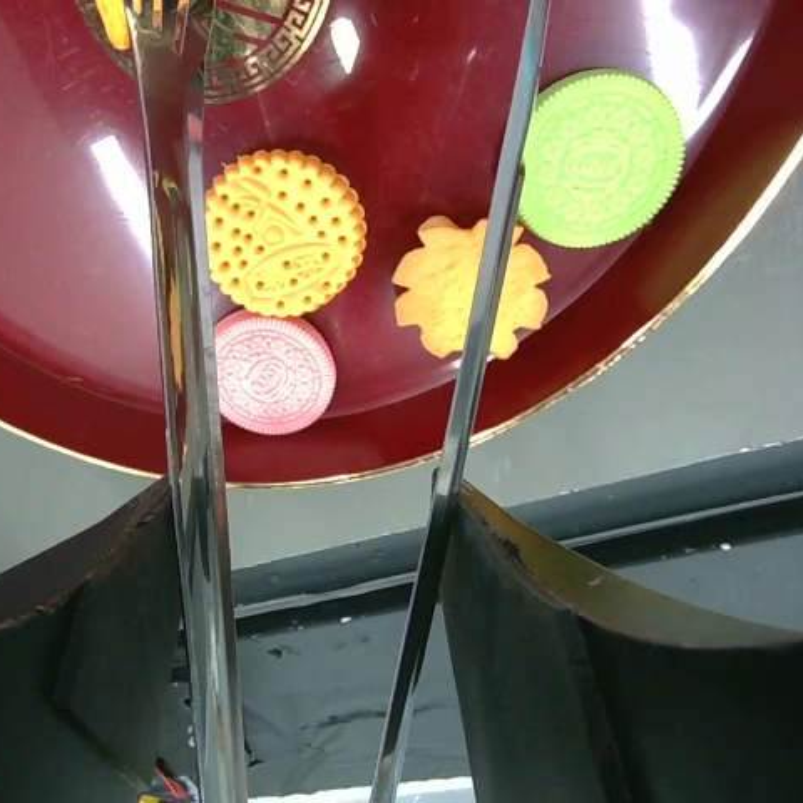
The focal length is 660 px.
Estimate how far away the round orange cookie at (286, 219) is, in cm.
18.7
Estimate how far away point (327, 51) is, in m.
0.170
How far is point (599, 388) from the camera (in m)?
0.215
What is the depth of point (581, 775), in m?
0.069
